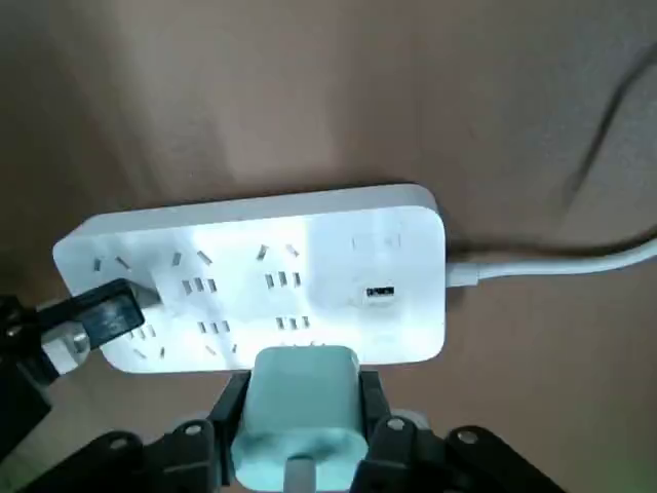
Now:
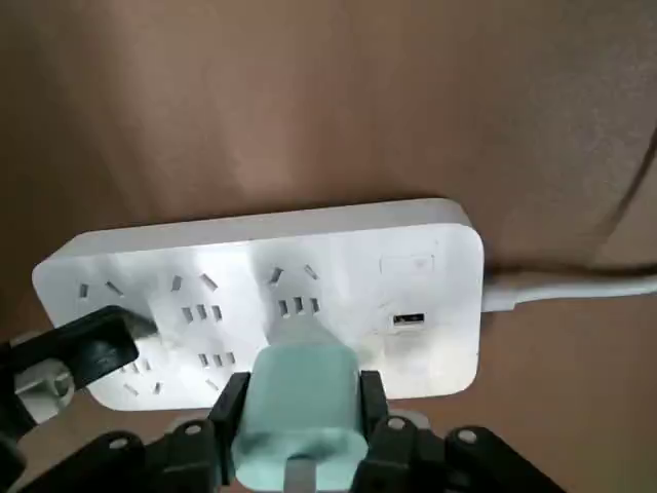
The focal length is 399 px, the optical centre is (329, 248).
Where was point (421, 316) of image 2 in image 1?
[391, 289]
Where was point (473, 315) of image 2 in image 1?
[438, 290]
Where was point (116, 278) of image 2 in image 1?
[124, 254]
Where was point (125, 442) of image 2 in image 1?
on the gripper
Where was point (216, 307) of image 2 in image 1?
[211, 280]
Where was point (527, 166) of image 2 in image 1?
[489, 155]
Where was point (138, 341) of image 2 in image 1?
[143, 309]
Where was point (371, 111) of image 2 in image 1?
[346, 106]
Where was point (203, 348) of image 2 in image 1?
[201, 317]
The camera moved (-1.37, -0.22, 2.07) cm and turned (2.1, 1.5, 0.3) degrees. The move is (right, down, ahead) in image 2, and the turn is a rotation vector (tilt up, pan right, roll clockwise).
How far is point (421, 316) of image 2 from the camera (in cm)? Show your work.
Same point in image 1: (391, 289)
Lens distortion: small
Without the rotation = (391, 289) rotated by (-2.1, -1.5, -0.3) degrees = (381, 303)
Disparity in x = 381 - 421 = -40 px
Pixels from centre = 381 - 329 = 52 px
Depth = (focal length * move right - pixels from centre * move ahead) / disparity = (399 * (-1.37) - 52 * 2.07) / (-40) = (-546.63 - 107.64) / (-40) = -654.27 / (-40) = 16.4 cm
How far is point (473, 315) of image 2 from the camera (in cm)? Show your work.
Same point in image 1: (438, 290)
Lens distortion: small
Without the rotation = (438, 290) rotated by (-2.1, -1.5, -0.3) degrees = (428, 304)
Disparity in x = 428 - 473 = -45 px
Pixels from centre = 428 - 329 = 99 px
Depth = (focal length * move right - pixels from centre * move ahead) / disparity = (399 * (-1.37) - 99 * 2.07) / (-45) = (-546.63 - 204.93) / (-45) = -751.56 / (-45) = 16.7 cm
